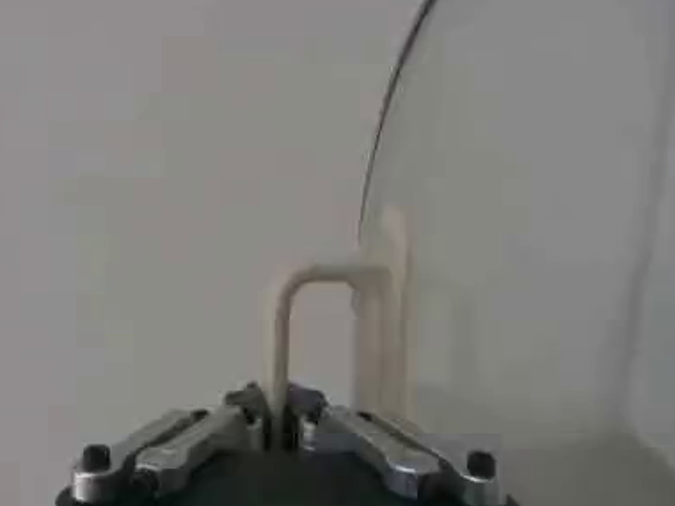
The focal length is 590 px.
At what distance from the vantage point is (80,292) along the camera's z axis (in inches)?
22.21

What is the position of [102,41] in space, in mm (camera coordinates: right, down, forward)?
(-215, -194, 508)

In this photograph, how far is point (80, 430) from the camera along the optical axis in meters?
0.579

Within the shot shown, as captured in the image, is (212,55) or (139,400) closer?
(212,55)

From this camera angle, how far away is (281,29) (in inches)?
20.60

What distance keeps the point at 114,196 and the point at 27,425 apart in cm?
27.0

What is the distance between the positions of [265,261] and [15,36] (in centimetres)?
31.3

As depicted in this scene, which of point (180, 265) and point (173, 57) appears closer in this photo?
point (173, 57)

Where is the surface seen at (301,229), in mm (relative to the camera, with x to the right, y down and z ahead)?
(-37, -22, 569)

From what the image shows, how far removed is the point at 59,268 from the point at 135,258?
0.081 m

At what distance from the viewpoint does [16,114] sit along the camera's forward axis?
512mm

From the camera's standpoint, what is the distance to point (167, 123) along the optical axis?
1.751 feet

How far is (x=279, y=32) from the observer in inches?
20.63

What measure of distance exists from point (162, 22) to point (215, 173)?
0.145 metres

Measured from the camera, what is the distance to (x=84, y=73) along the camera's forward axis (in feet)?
1.685

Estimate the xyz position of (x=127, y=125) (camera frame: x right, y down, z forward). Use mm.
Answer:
(-199, -121, 530)

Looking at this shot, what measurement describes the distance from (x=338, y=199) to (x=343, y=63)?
0.125m

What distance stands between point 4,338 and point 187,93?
1.043ft

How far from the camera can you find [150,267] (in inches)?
22.25

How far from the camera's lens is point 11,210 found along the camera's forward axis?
0.537 m
